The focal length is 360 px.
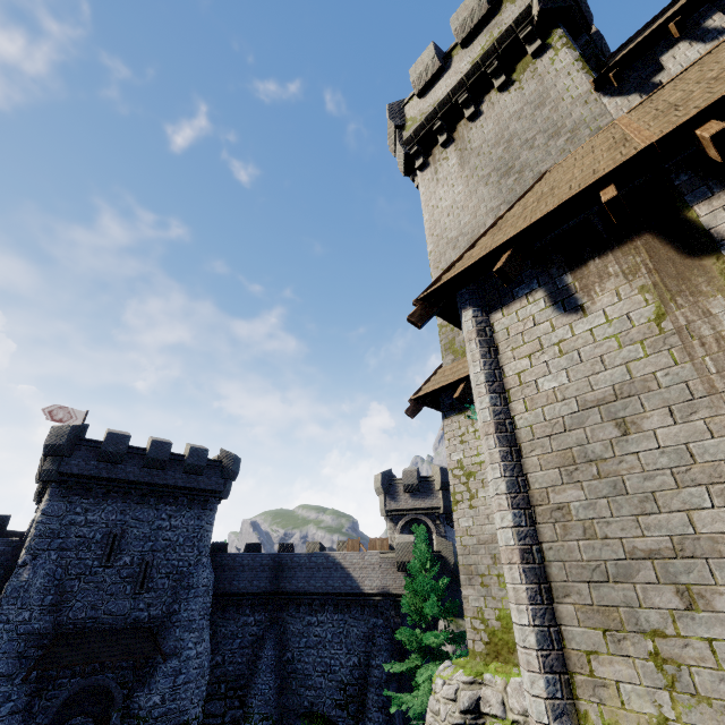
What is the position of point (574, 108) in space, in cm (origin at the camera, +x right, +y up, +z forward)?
(557, 667, 951)

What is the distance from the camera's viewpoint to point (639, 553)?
3424 mm

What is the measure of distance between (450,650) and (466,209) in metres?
24.5

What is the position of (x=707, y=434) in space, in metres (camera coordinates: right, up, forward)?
(3.16, -0.66, 3.32)

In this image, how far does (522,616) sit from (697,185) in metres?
5.09

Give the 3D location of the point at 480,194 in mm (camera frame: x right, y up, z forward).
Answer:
(3684, 5235, 11281)

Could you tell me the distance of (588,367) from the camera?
430cm

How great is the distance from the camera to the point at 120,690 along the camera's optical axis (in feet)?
64.3

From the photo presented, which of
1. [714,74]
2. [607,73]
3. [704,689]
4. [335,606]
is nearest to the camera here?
[704,689]

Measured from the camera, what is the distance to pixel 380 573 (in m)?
25.4

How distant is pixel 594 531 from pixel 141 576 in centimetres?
2660

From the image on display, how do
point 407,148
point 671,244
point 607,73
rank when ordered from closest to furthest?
point 671,244 → point 607,73 → point 407,148

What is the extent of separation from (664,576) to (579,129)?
1020 cm

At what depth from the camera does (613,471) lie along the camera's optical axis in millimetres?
3787

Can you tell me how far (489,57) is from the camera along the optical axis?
12383 millimetres

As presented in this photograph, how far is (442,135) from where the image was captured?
45.3 ft

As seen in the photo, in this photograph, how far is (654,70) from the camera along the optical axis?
8.09 metres

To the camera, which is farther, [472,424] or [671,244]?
[472,424]

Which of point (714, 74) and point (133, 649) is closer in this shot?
point (714, 74)

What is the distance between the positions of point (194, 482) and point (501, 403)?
25985mm

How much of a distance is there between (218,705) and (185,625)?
652cm

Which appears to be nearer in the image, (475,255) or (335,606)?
(475,255)

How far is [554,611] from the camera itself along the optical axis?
380cm
